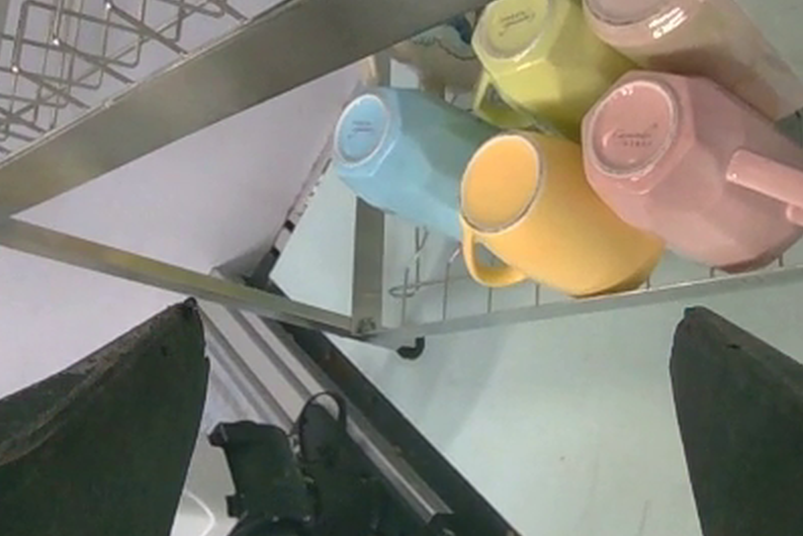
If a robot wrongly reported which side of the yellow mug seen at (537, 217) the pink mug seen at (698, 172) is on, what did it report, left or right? Left.
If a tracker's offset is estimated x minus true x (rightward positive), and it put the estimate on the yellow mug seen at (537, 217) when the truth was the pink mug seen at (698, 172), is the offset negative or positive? Negative.
